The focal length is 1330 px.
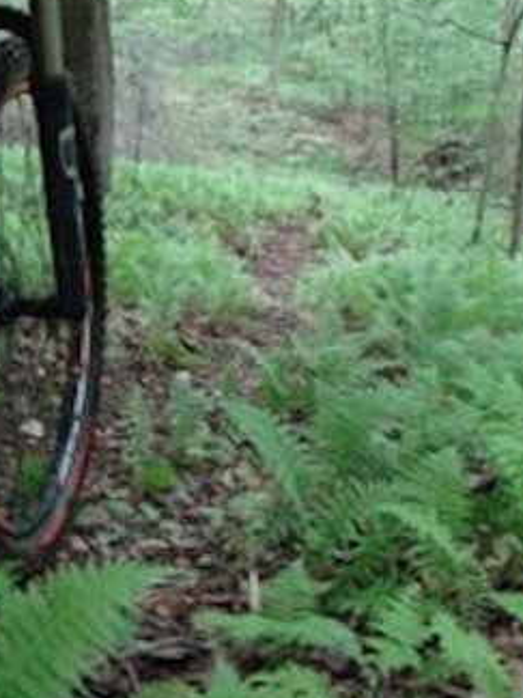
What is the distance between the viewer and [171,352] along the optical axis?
619cm

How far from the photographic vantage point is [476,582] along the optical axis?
10.2ft

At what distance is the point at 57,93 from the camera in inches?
137

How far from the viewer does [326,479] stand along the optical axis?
3813 millimetres

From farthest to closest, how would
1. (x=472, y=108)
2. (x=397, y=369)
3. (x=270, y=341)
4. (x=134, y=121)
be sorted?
(x=134, y=121) → (x=472, y=108) → (x=270, y=341) → (x=397, y=369)

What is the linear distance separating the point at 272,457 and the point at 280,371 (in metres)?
1.67

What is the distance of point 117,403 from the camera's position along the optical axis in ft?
17.4

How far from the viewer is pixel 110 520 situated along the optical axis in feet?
13.1

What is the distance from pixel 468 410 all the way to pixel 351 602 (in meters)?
1.12

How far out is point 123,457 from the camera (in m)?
4.55

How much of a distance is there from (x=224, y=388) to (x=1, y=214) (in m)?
1.96

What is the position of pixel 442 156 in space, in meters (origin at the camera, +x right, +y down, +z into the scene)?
(3.13, -3.34, 22.80)

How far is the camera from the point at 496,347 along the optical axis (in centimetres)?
502

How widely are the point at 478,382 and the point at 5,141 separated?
1674 millimetres

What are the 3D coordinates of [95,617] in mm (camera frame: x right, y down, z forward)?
(-264, 428, 2206)

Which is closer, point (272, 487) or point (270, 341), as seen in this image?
point (272, 487)

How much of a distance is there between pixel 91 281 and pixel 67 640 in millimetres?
1772

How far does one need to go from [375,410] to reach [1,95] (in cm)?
143

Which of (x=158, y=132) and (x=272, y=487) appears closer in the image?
(x=272, y=487)

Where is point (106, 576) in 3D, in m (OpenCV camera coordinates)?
(-0.26, 0.37, 2.27)

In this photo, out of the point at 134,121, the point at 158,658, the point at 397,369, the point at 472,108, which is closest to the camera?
the point at 158,658

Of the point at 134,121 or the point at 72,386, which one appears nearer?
the point at 72,386

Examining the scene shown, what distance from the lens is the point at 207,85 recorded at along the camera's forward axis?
29.5 metres
